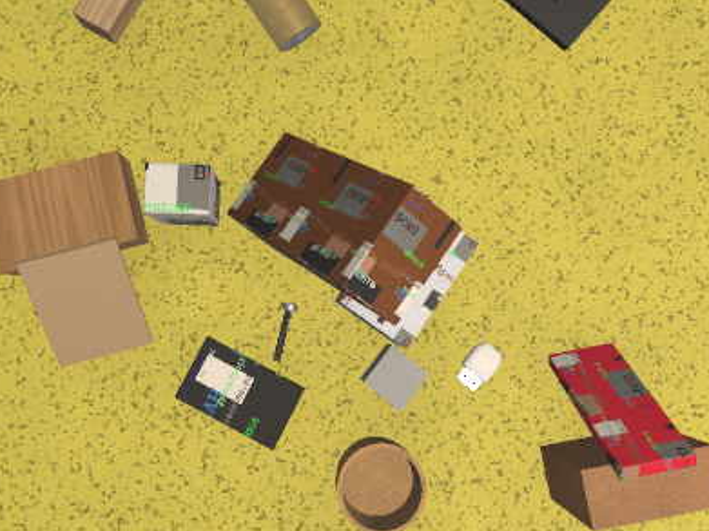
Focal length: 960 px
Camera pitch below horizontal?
85 degrees

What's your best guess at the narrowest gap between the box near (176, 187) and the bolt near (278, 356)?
64 millimetres

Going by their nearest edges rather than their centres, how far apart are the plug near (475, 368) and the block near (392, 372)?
21 millimetres

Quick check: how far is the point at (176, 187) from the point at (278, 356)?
142 millimetres

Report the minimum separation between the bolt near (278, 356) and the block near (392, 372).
52 millimetres

